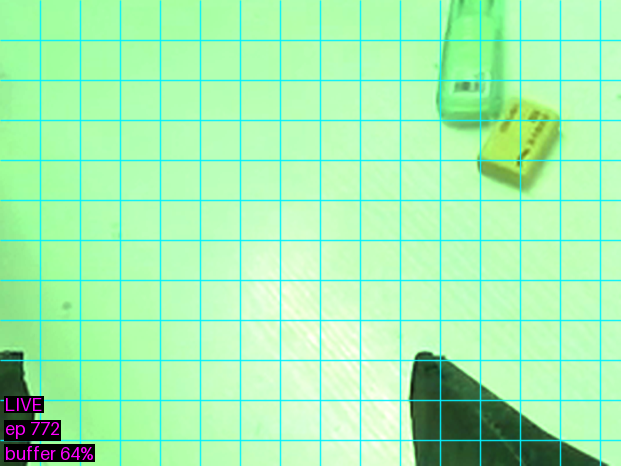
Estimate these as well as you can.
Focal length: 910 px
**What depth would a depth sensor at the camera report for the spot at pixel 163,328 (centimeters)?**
37.9cm

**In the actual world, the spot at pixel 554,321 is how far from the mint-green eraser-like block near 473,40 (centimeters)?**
12.7cm

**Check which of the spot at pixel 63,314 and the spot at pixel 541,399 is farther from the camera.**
The spot at pixel 63,314

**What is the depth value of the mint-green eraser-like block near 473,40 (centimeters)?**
39.8cm

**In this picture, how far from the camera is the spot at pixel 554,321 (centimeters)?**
35.1cm

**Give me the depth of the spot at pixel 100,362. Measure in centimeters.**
37.7cm

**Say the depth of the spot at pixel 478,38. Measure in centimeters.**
39.8cm

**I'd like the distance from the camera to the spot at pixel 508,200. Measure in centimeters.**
37.6cm

